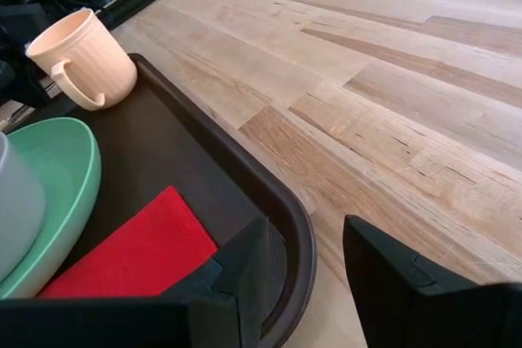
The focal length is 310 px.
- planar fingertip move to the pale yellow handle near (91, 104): left: 222 mm / up: 5 mm
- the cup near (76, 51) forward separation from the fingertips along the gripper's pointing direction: 258 mm
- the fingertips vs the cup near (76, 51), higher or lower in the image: lower
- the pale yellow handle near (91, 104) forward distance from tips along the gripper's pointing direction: 267 mm
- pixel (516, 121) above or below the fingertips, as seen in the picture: above
